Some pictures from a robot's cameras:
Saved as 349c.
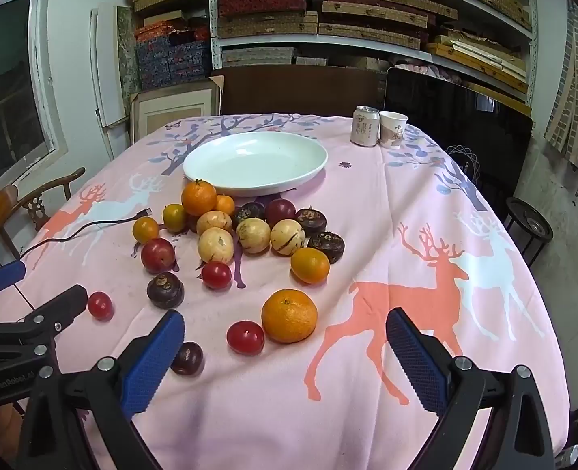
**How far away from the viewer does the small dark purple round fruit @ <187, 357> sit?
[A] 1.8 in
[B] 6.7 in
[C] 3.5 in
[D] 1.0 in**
[B]

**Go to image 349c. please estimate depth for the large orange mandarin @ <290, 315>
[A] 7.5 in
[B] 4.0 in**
[A]

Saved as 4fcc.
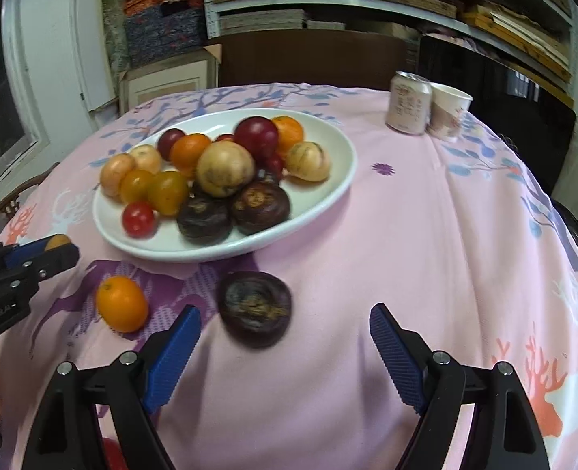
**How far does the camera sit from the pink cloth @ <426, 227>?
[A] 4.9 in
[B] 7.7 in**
[B]

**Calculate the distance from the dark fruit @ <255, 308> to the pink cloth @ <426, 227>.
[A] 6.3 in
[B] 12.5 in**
[A]

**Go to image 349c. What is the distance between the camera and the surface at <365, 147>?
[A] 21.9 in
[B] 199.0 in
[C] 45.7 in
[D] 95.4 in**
[A]

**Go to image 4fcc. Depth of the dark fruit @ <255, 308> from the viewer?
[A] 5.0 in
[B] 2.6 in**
[A]

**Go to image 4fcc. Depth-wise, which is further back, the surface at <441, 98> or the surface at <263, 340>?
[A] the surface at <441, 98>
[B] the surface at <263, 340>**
[A]

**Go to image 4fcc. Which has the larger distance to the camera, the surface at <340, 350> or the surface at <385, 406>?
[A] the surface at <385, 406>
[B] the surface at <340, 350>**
[B]

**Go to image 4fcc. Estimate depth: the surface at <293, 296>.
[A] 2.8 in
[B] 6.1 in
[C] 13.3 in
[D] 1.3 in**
[B]

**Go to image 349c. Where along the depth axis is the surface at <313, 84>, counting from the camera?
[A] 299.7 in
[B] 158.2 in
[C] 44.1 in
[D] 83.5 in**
[C]

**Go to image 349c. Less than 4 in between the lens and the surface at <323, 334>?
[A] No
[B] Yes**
[A]

